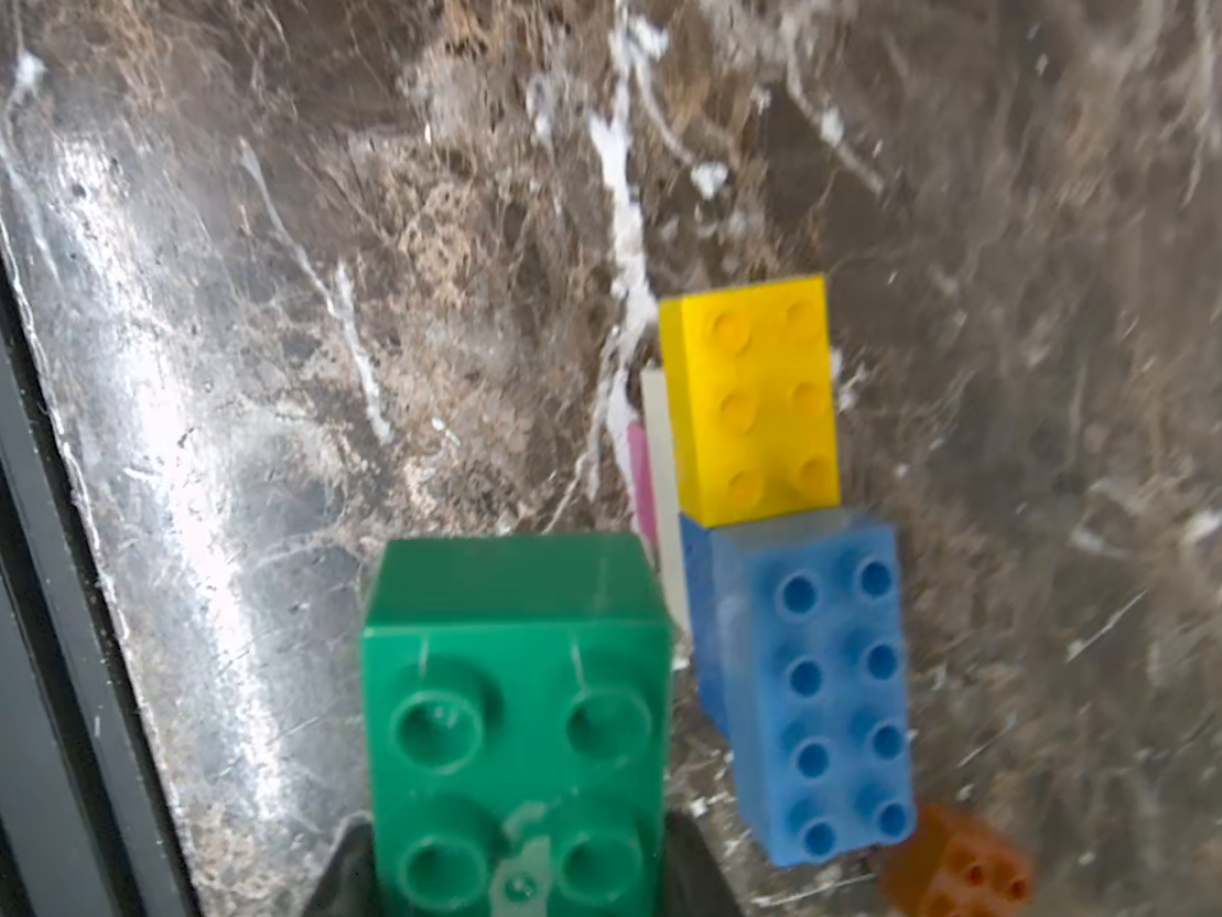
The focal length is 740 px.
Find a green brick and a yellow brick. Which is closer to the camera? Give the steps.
Green brick: at (518, 633), depth ~ 7.5 cm
Yellow brick: at (746, 344), depth ~ 16.0 cm
Compare the depths: 7.5 < 16.0
Closer: green brick
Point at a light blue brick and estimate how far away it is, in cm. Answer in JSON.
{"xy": [804, 583], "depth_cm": 14.6}
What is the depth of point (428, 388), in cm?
20.8
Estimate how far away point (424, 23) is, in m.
0.197
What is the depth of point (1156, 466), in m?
0.246
